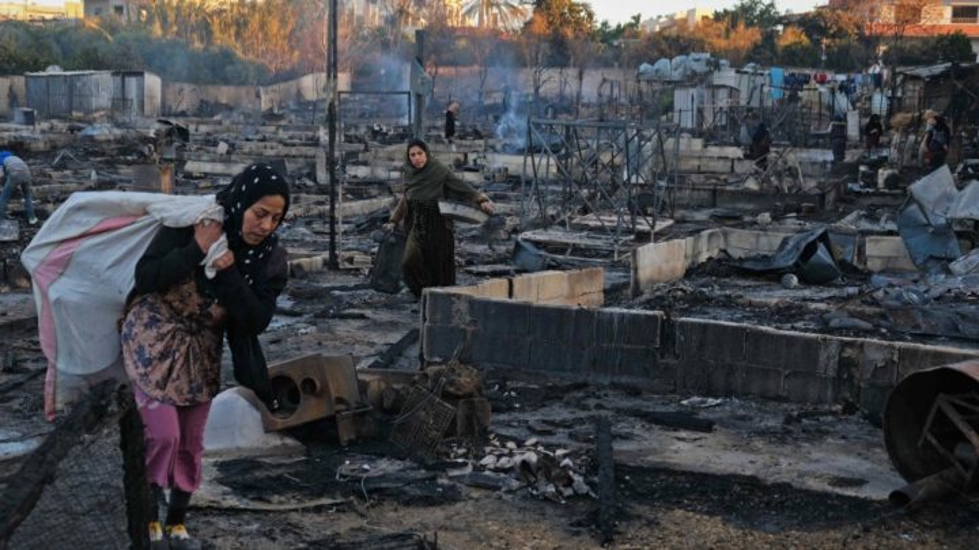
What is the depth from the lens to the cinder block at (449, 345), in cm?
822.7
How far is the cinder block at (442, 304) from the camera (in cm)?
819.5
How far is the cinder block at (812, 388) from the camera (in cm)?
738.7
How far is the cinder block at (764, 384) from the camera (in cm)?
750.4
